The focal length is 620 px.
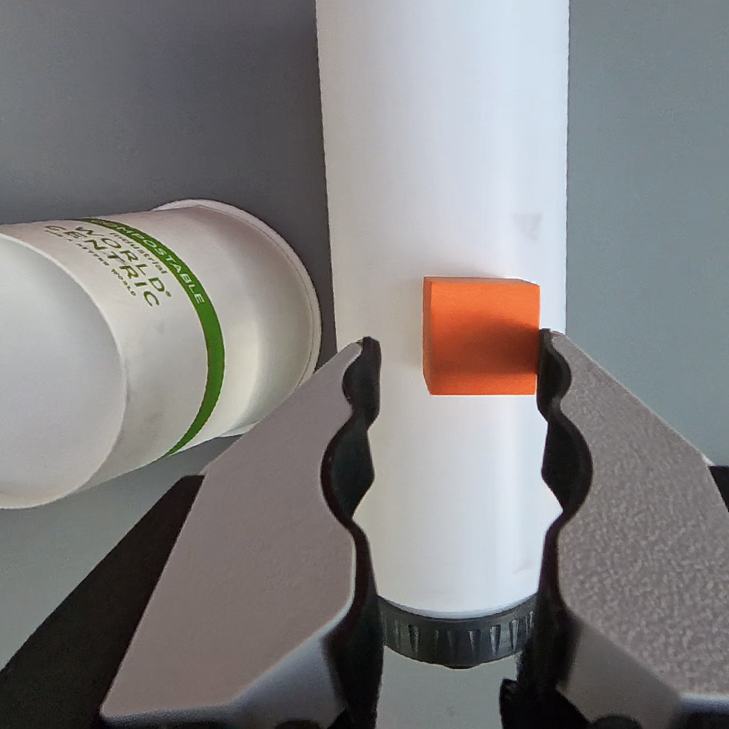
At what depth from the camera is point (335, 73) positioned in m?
0.171

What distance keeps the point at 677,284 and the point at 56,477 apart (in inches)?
8.01

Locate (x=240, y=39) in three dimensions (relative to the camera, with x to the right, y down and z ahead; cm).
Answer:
(-4.0, -11.3, 23.5)

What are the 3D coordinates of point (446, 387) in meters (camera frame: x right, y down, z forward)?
(0.020, 0.006, 0.141)

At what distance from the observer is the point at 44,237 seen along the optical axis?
0.498ft

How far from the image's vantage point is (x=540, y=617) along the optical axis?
77 mm

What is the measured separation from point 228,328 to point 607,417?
0.119 metres

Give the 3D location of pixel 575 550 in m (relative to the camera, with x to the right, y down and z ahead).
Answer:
(0.028, 0.024, 0.075)

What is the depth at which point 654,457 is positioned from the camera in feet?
0.293

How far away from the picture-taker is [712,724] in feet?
0.179

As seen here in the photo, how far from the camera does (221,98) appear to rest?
240 mm

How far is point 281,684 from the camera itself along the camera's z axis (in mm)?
66

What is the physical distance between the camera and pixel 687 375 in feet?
0.722

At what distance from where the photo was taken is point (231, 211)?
0.242 metres
